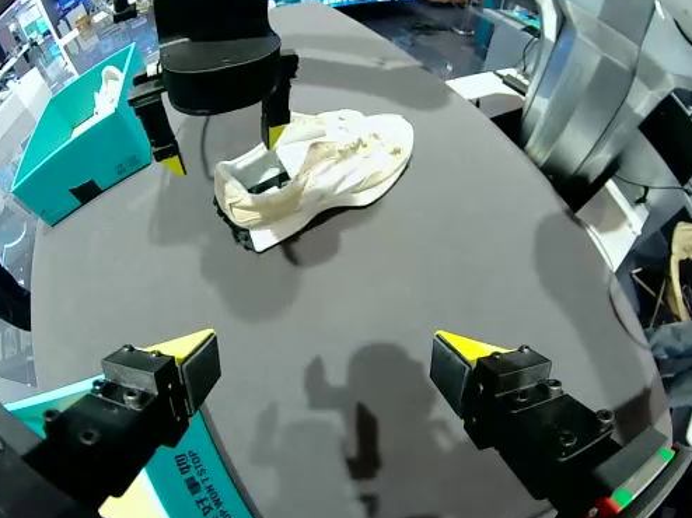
Prompt: For my lab report, what is the width of the shoe?
Response: Around 128 mm

